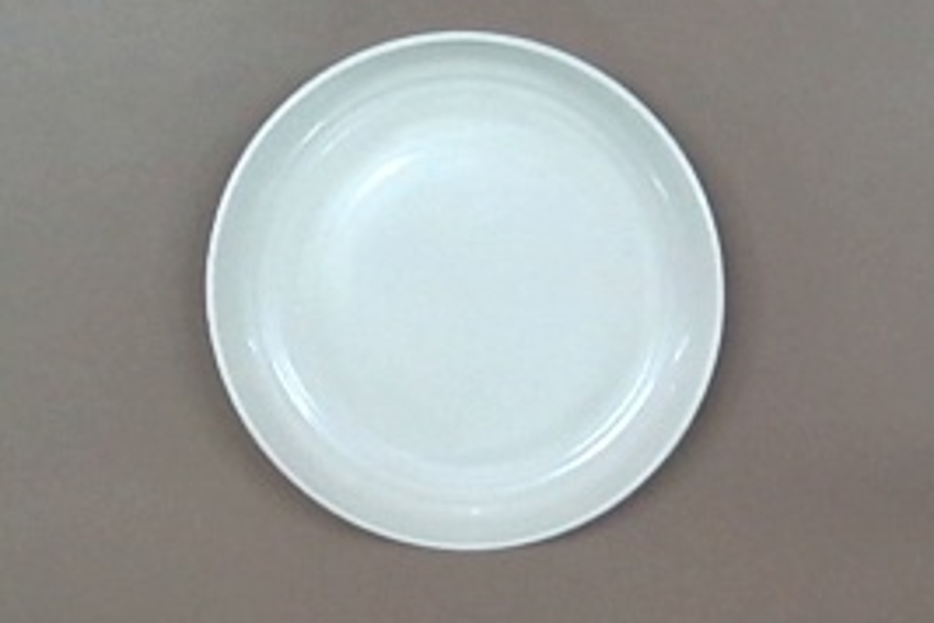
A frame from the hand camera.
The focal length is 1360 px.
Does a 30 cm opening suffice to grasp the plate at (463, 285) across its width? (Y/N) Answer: Y
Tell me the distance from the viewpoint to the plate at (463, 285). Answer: 53.9 cm
